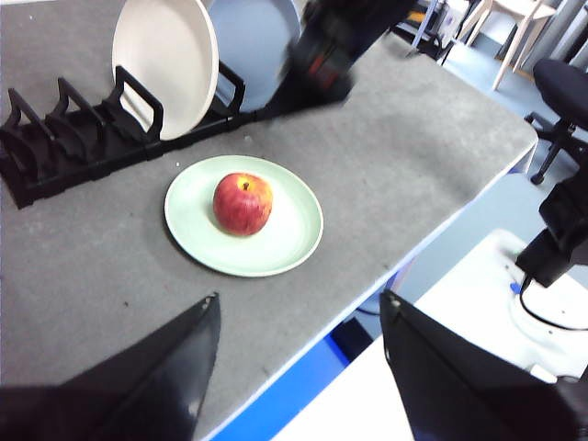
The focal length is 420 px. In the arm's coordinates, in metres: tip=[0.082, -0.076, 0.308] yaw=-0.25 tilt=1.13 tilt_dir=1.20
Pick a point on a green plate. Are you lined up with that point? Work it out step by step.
Green plate: pixel (286, 234)
Going straight down, the gripper lands: below the picture
Offset right in the picture ≈ 0.051 m
Offset up in the picture ≈ 0.298 m
Picture right, in the arm's axes = (cos(yaw), sin(yaw)) = (cos(-0.25), sin(-0.25)) = (0.969, -0.247)
Picture up, in the arm's axes = (-sin(yaw), cos(yaw)) = (0.247, 0.969)
Move = offset right × picture right + offset up × picture up = 0.051 × (0.969, -0.247) + 0.298 × (0.247, 0.969) = (0.123, 0.276) m
Target = tip + move = (0.082, -0.076) + (0.123, 0.276) = (0.205, 0.200) m
Length of the move = √(0.123² + 0.276²) = 0.302 m
Lined up (within 0.02 m)? 0.302 ≥ 0.02, so no
